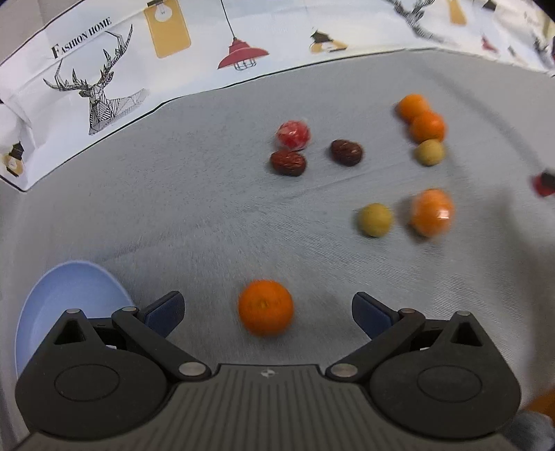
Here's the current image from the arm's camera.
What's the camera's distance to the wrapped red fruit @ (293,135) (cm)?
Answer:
22.3 cm
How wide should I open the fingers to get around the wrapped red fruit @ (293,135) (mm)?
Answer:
31 mm
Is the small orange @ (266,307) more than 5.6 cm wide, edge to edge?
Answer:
no
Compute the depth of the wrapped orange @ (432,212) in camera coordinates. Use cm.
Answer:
16.5 cm
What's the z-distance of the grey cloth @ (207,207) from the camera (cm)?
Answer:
22.4 cm
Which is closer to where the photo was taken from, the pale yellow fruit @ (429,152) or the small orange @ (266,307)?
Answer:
the small orange
